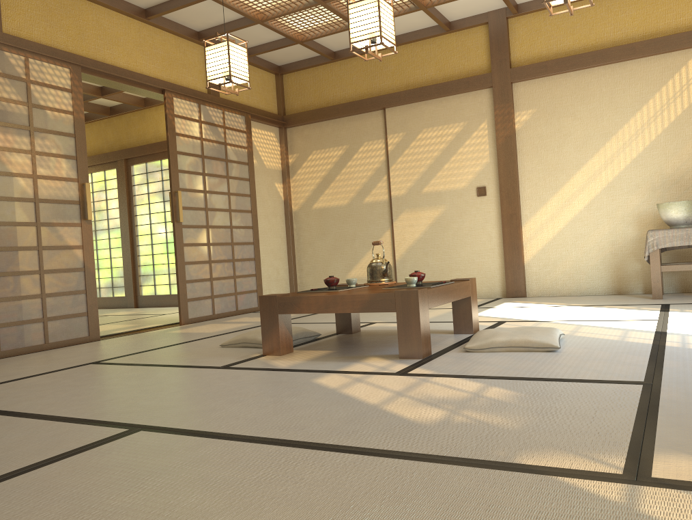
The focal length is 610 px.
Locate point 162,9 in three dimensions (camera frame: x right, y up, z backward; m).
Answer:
(-1.69, 2.30, -5.58)

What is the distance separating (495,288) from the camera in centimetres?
647

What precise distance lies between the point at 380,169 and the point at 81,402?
5.05m

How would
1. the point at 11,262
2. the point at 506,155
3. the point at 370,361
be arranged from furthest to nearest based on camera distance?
the point at 506,155 > the point at 11,262 > the point at 370,361

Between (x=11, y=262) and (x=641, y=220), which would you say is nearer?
(x=11, y=262)

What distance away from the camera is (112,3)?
5.36 m

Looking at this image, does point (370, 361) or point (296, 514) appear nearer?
point (296, 514)

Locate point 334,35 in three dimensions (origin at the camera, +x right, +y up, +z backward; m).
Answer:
(-0.12, 2.48, -6.70)

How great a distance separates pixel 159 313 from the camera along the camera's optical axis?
7442 millimetres

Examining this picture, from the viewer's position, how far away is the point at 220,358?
354 cm

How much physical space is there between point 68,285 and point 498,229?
13.7 ft

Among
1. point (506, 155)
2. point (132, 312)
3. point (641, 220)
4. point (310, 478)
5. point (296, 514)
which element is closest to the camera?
point (296, 514)

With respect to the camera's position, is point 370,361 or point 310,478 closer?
point 310,478

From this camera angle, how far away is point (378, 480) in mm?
1456

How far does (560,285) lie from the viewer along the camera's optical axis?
6.14 m

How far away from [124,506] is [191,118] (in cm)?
521

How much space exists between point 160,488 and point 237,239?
5.23 meters

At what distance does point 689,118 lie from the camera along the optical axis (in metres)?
5.54

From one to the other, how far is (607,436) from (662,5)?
17.5ft

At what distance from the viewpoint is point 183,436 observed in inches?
77.0

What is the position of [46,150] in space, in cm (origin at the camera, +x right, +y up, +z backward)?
(-231, 84, -467)

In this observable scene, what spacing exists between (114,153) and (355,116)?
405cm

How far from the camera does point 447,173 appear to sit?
6.68 metres
